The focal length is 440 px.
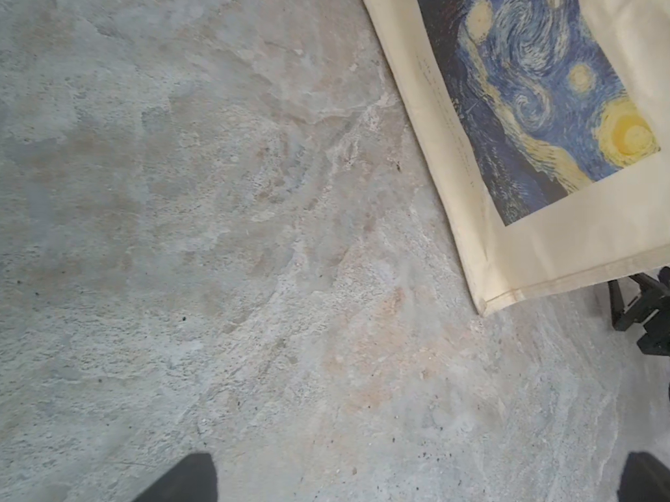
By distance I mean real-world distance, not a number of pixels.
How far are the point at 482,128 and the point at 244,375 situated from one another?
24.2 cm

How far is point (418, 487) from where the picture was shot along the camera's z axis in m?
0.315

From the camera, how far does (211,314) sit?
292 millimetres

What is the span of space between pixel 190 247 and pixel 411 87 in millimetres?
237

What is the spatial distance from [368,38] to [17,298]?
33.1 cm

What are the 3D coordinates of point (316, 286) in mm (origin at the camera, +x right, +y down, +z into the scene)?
(-11, 23, 326)

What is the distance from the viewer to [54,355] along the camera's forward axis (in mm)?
257

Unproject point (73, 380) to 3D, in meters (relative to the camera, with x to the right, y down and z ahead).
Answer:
(-0.128, 0.060, 0.257)

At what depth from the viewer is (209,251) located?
0.991 ft

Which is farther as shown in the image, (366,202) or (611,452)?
(611,452)

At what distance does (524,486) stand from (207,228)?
31.4cm

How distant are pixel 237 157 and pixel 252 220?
0.046 meters

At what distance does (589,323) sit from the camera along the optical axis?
1.462 ft

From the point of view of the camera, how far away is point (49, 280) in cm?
26.6

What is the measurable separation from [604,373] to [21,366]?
481mm

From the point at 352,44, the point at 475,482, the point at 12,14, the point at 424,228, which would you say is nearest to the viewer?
the point at 12,14

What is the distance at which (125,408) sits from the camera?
262mm

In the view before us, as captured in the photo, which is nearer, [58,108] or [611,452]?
[58,108]

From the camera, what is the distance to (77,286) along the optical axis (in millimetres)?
270

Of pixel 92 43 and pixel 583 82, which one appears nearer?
pixel 583 82

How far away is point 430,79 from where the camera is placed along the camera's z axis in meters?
0.379

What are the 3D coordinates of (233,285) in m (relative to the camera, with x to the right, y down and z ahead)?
(-0.062, 0.020, 0.302)

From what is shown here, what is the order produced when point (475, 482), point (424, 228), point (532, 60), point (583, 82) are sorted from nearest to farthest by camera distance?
point (583, 82)
point (532, 60)
point (475, 482)
point (424, 228)
